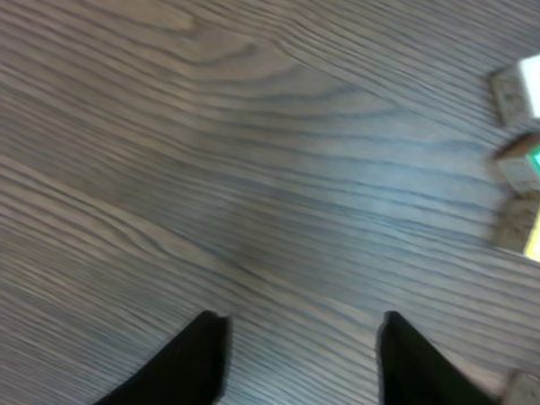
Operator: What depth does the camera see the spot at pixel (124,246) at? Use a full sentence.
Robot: From where the picture was taken, the spot at pixel (124,246) is about 22.5cm away.
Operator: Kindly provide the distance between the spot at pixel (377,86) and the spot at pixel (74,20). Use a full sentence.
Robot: The direct distance between the spot at pixel (377,86) and the spot at pixel (74,20) works out to 18.5cm.
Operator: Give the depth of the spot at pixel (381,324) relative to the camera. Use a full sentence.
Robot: In this image, the depth of the spot at pixel (381,324) is roughly 21.2cm.
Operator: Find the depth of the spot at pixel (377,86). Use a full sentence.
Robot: The distance from the camera to the spot at pixel (377,86) is 21.0cm.
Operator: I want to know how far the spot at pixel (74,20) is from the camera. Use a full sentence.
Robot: The range from the camera to the spot at pixel (74,20) is 22.5cm.
